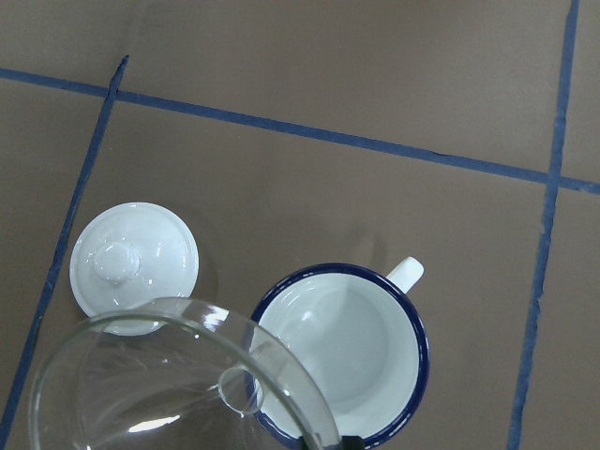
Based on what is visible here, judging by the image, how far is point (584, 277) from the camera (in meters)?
0.35

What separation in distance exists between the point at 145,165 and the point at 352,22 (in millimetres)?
228

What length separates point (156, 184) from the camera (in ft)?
1.26

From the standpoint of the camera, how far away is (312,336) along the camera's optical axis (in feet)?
0.99

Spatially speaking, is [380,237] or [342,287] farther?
[380,237]

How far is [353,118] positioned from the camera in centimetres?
38.2

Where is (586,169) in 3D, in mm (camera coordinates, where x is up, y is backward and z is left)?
(49, -363, -239)

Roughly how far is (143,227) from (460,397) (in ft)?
0.94

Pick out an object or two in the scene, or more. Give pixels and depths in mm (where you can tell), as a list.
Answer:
- funnel (179,375)
- cup (341,352): 298 mm

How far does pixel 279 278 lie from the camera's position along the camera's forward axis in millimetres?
363

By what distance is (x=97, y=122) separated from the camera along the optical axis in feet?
1.30

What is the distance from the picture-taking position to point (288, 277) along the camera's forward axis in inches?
10.59

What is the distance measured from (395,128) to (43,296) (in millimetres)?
333

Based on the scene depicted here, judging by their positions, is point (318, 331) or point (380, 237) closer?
point (318, 331)

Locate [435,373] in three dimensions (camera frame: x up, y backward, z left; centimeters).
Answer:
(-11.5, -34.2, -10.6)

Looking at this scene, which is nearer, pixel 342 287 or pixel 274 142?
pixel 342 287

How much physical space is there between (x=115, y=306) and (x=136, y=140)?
14.8cm

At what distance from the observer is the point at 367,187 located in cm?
37.1
